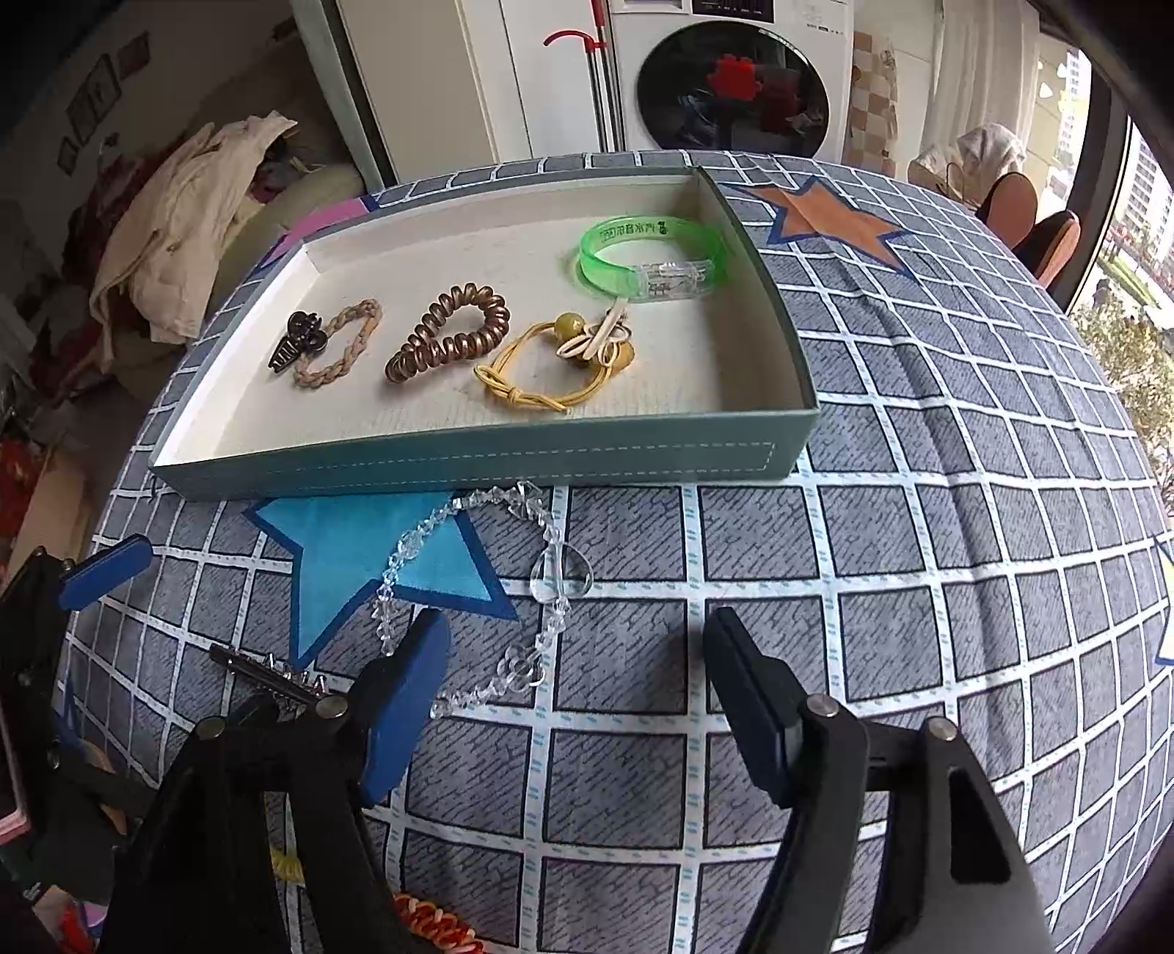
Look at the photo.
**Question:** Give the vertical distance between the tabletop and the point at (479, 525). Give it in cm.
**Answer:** 0.0 cm

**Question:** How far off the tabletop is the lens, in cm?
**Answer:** 12.9 cm

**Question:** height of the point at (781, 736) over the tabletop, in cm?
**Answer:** 4.8 cm

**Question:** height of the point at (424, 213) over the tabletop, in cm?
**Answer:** 2.3 cm

